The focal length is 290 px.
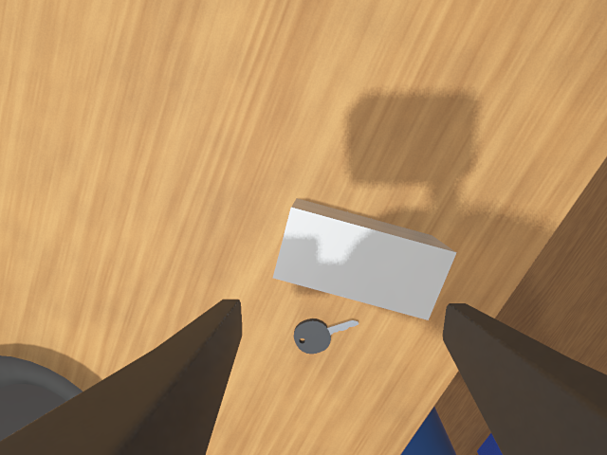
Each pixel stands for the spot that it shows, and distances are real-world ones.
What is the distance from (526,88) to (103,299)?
28.1cm

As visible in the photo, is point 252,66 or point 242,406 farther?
point 242,406

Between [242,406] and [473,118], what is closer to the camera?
[473,118]

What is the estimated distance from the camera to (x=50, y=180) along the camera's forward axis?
0.178m

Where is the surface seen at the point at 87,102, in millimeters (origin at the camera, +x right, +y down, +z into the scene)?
(-123, -71, 166)

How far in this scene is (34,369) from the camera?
195 millimetres

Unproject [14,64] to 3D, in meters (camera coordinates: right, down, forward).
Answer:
(-0.162, -0.091, 0.164)

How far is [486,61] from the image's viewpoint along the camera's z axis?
0.150m

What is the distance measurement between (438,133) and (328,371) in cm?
16.4

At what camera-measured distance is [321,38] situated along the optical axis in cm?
15.2

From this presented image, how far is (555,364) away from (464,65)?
0.483ft

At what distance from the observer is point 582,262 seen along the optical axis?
1.072 meters

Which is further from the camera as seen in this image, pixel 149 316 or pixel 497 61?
pixel 149 316

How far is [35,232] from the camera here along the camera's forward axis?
0.187 m

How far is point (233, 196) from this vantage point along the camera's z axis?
0.174m

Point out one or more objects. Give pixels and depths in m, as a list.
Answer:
- block [362,259]: 0.145 m
- plate [28,392]: 0.213 m
- key [318,334]: 0.189 m

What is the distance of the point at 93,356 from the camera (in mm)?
207

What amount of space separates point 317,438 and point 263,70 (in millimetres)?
246
